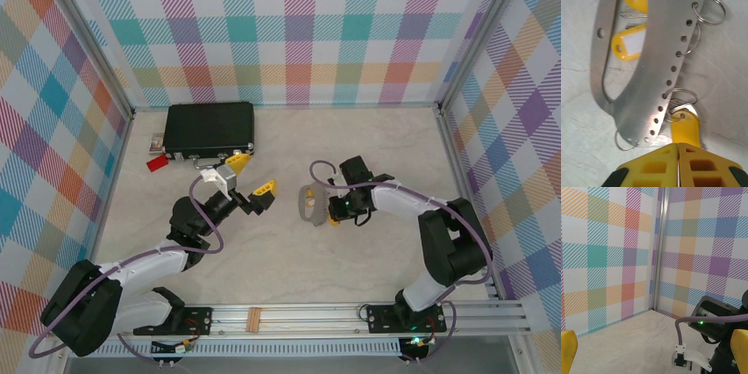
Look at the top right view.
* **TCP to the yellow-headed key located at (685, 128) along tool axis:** 2.2 cm
